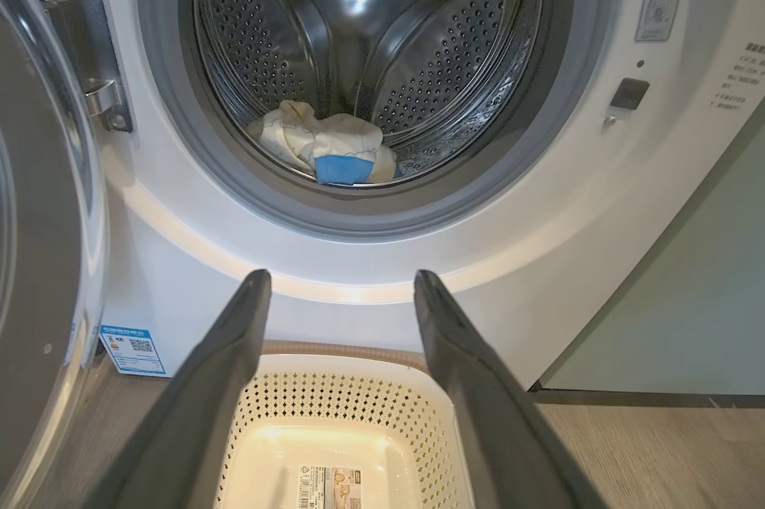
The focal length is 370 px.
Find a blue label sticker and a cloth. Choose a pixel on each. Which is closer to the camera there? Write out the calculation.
Blue label sticker: pixel (128, 341), depth ~ 47.2 cm
Cloth: pixel (333, 148), depth ~ 41.7 cm
Compare the depths: 41.7 < 47.2
Closer: cloth
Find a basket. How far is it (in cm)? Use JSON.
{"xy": [343, 440], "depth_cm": 51.9}
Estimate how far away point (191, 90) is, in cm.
29.1
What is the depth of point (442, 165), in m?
0.408
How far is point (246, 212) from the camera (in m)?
0.365
